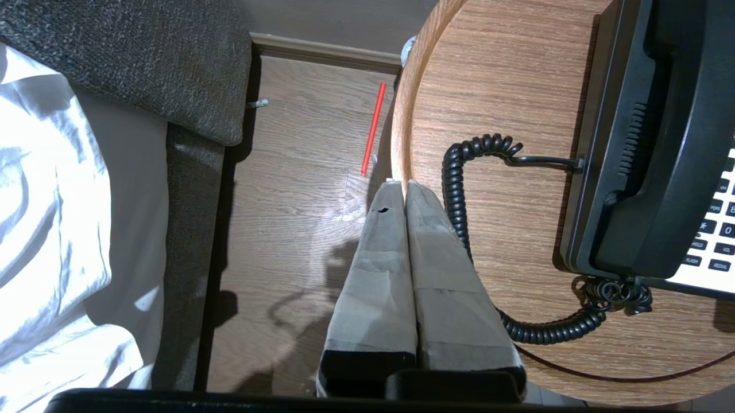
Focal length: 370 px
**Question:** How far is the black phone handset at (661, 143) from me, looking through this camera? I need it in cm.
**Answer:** I'd say 22.7 cm.

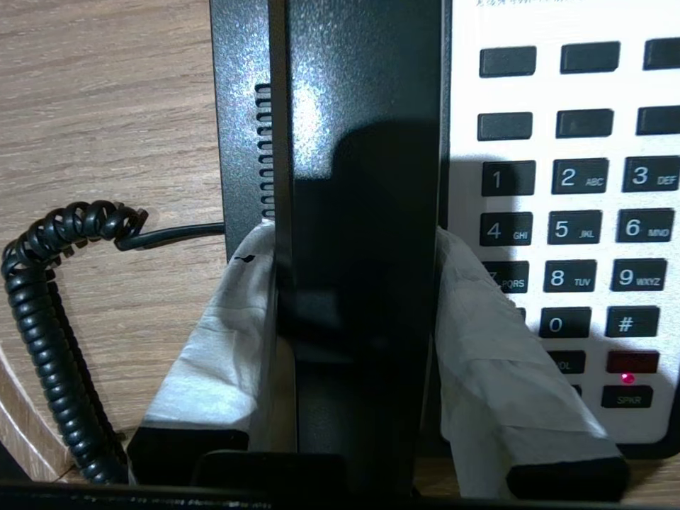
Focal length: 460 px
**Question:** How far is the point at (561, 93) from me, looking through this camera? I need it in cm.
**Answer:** I'd say 13.0 cm.

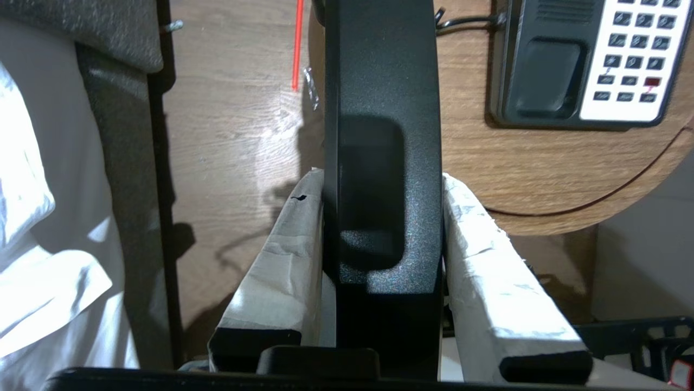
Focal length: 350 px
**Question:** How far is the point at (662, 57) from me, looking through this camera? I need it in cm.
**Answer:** I'd say 27.3 cm.

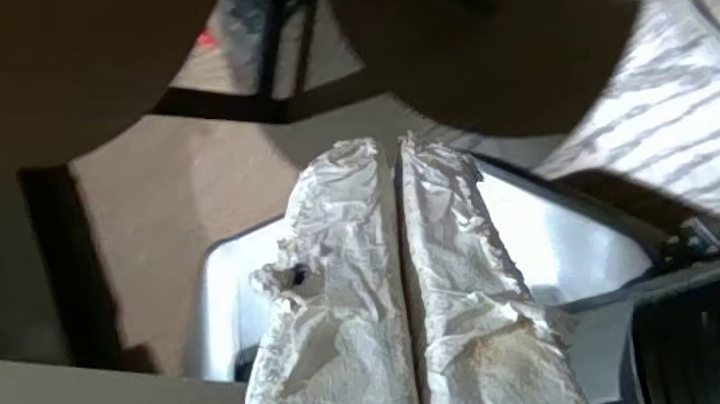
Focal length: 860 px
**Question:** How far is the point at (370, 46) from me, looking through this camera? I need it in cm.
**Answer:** I'd say 95.4 cm.

